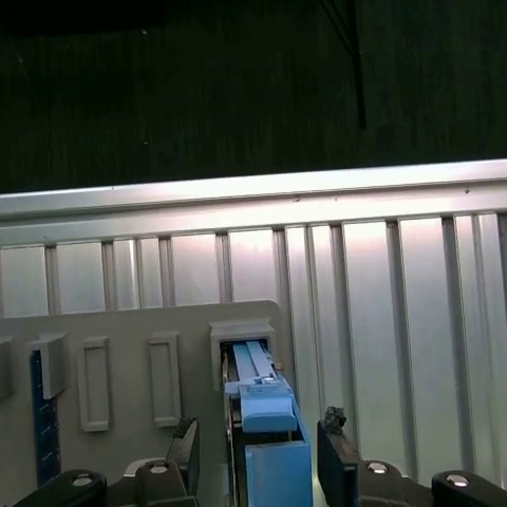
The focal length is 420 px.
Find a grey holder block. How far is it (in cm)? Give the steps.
Pixel: (163, 343)
Edges: (162, 332), (167, 425)
Size in pixels = √((167 - 162)² + (425 - 332)²) = 93 px
Physical size ≈ 6.0 cm
Distance = focal length · physical size / size in pixels = 420 · 6.0 / 93 = 27.1 cm
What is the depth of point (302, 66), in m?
1.098
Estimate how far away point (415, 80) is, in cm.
110.8
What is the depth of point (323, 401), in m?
0.285
